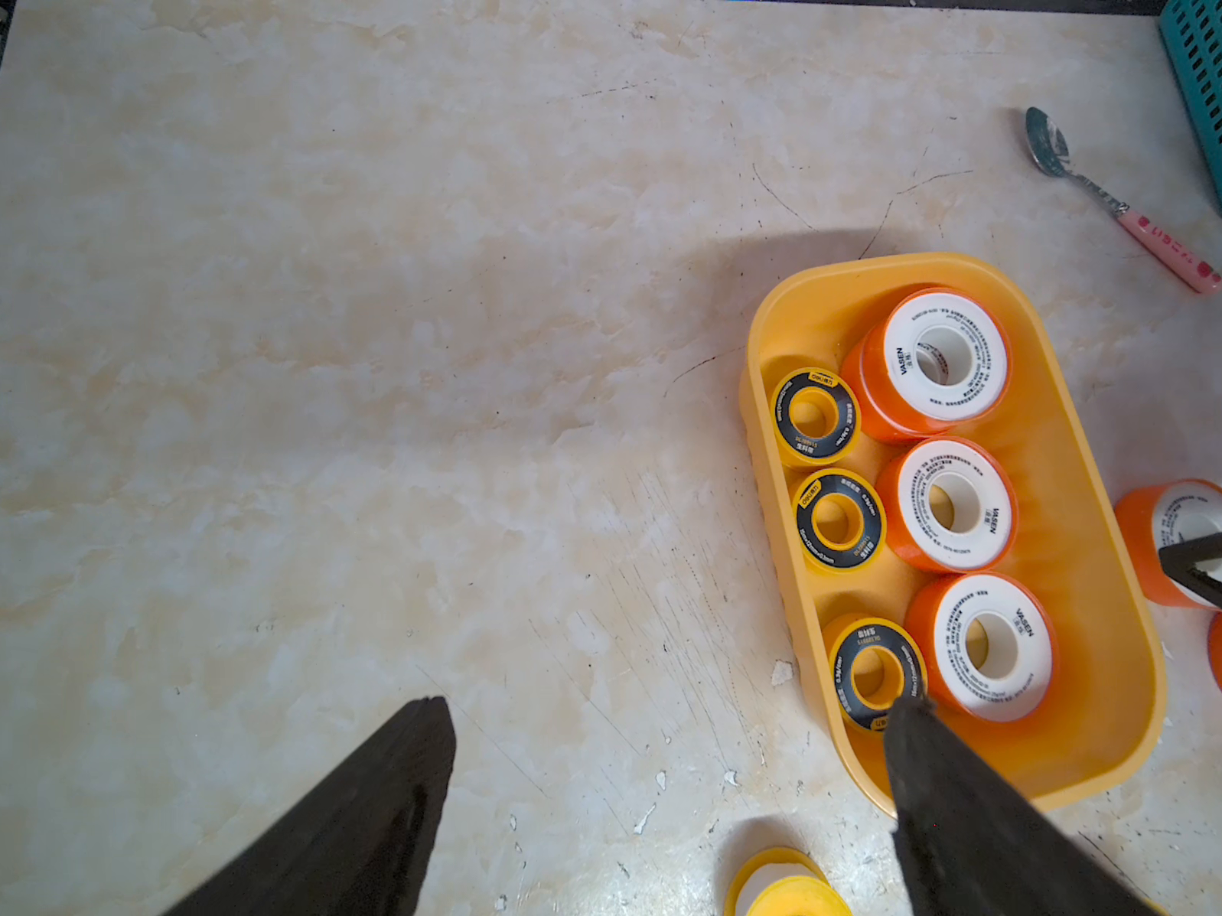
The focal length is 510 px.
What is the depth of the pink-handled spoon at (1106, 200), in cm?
33.8
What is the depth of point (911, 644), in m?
0.260
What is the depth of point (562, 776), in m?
0.252
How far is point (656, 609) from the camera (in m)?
0.274
